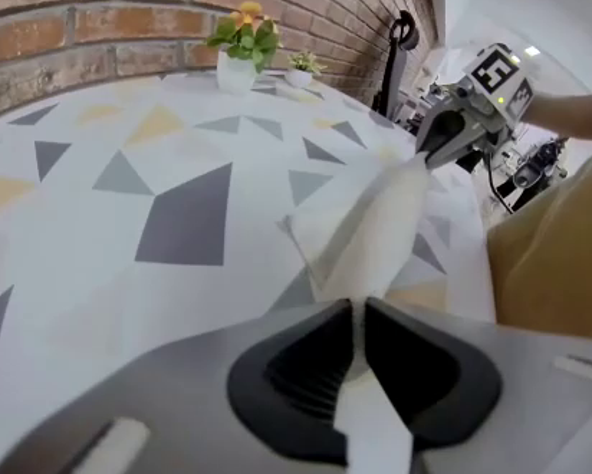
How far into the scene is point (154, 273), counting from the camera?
14 centimeters
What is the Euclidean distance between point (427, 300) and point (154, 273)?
21 centimeters
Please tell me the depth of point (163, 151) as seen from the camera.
20 centimeters
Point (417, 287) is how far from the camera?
18 centimeters
